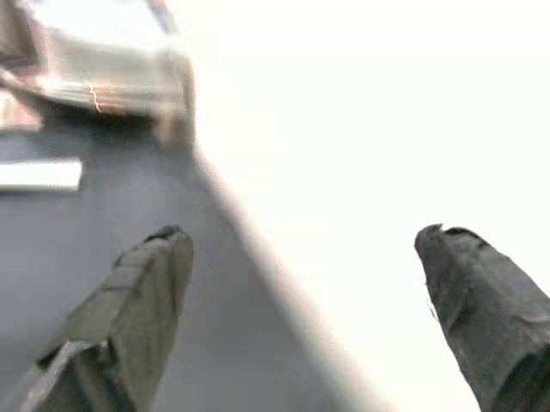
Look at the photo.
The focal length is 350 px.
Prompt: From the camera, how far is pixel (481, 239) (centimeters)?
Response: 8.5 centimeters.

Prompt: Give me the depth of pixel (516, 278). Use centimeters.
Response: 7.1 centimeters.

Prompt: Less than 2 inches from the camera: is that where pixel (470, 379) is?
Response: No.

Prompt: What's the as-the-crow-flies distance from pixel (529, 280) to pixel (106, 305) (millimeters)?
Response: 83 millimeters.

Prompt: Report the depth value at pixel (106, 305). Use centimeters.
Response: 6.3 centimeters.

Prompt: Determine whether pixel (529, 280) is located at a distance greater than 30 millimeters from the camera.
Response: Yes.

